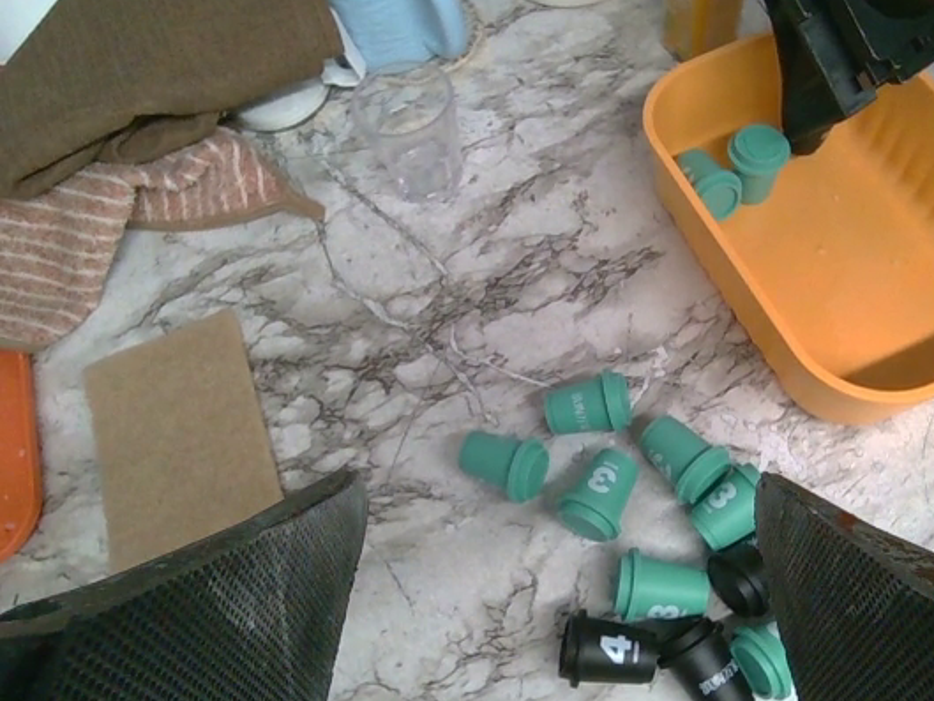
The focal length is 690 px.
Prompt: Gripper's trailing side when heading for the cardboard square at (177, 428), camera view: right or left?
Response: Right

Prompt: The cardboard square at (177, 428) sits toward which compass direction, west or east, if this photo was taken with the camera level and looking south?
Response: East

